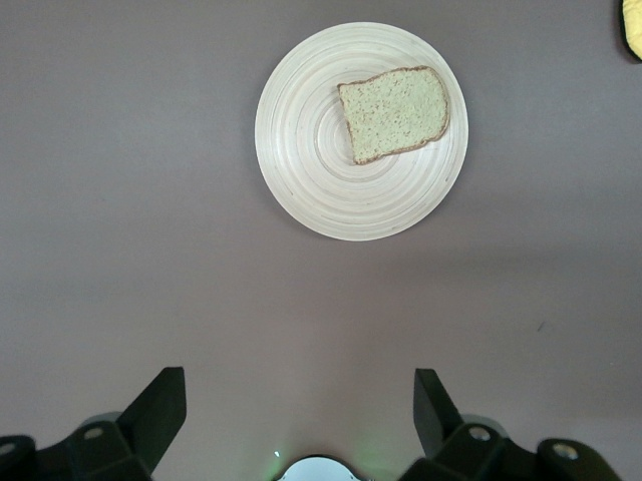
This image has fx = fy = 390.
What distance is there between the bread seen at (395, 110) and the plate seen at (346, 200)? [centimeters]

Roughly 14.8 cm.

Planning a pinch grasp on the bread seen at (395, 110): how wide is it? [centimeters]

Roughly 14.0 cm.

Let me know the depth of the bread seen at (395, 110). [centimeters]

Roughly 54.7 cm.

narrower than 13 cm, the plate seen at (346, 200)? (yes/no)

No.

